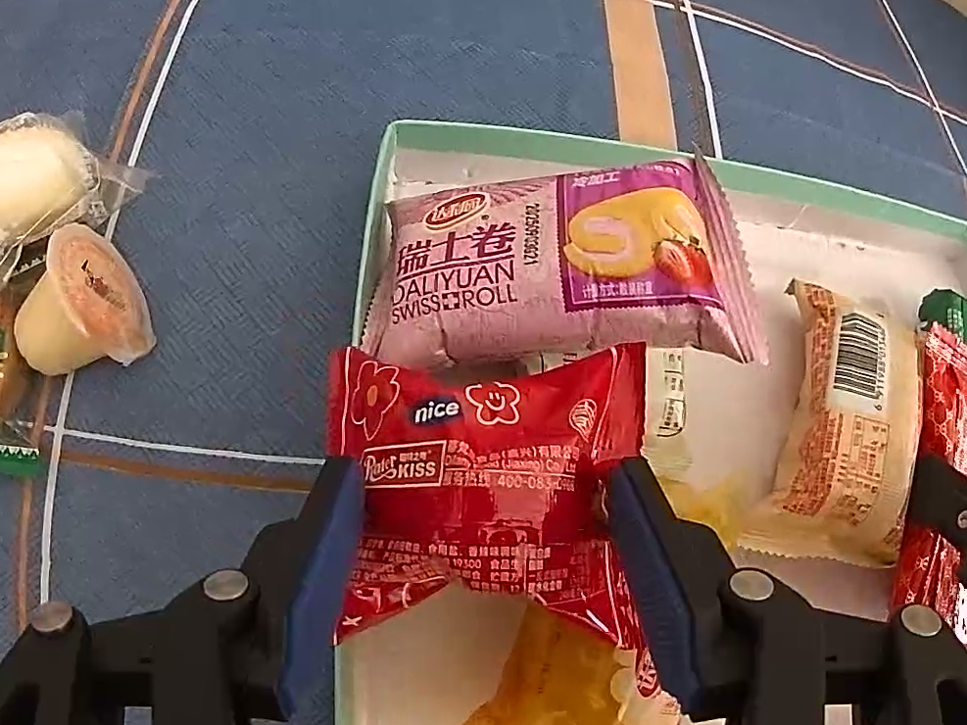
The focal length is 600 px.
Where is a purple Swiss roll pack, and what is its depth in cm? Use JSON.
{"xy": [563, 263], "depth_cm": 14.3}
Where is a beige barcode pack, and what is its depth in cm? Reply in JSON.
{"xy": [847, 419], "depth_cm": 15.4}
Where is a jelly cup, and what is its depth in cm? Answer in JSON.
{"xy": [83, 302], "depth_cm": 14.5}
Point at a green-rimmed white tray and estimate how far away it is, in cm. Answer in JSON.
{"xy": [857, 209], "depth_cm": 21.4}
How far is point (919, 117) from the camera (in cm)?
28.1
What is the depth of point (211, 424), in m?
0.168
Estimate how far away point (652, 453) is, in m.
0.169
